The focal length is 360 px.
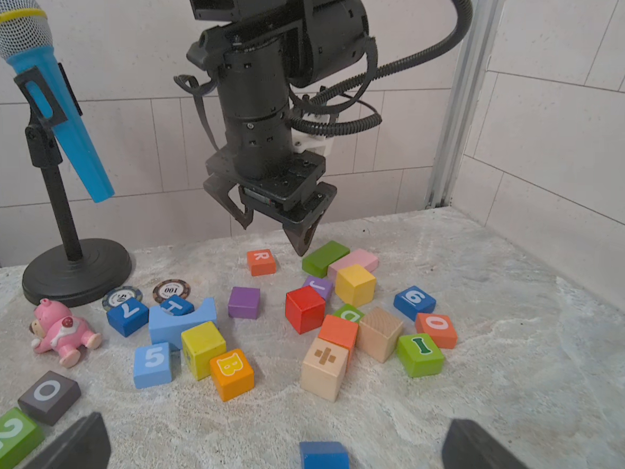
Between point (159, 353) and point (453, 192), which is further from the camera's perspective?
point (453, 192)

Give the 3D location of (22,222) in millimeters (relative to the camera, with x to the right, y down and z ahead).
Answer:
(-424, -16, 474)

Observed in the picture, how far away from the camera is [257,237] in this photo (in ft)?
1.698

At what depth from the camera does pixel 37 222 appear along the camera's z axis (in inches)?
18.95

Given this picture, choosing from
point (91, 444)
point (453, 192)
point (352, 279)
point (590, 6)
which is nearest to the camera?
point (91, 444)

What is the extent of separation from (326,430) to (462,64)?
0.547 m

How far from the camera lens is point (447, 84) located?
0.613 m

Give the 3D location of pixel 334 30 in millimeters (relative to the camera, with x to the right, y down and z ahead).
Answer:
(15, -144, 272)

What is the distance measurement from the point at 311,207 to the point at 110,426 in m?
0.232

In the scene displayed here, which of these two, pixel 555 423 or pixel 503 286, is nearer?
pixel 555 423

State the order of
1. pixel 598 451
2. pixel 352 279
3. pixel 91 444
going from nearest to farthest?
pixel 91 444, pixel 598 451, pixel 352 279

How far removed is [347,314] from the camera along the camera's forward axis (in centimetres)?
36.8

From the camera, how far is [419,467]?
26.6 cm

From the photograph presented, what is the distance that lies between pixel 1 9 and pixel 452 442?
40.1 centimetres

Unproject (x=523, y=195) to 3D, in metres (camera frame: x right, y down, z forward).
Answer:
(0.297, -0.052, 0.548)

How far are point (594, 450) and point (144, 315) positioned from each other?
1.289 feet

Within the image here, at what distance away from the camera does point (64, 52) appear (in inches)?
15.97

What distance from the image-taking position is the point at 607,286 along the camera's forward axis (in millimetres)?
460

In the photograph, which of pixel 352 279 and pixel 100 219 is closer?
pixel 352 279

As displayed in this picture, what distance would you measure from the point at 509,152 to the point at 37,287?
2.123 ft

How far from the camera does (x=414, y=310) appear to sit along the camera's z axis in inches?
15.42

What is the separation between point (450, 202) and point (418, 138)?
0.125m

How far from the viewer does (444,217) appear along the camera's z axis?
60.9cm
